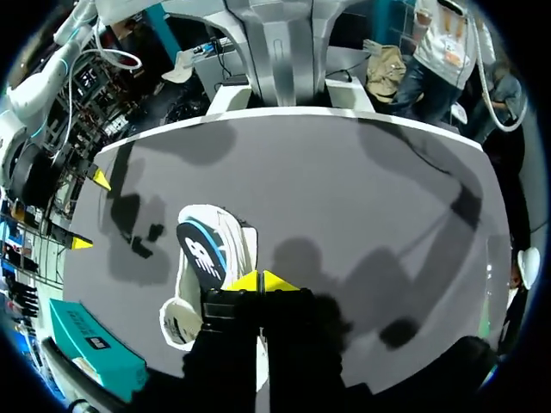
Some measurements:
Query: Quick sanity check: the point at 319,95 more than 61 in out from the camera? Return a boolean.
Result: False
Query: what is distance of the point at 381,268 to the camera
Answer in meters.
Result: 0.239 m.
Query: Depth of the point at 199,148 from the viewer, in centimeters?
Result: The camera is 39.8 cm from the point at 199,148.
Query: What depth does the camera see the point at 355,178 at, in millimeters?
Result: It's about 306 mm away.
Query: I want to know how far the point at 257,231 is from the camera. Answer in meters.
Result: Roughly 0.297 m from the viewpoint.
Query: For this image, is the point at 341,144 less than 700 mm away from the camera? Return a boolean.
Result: True
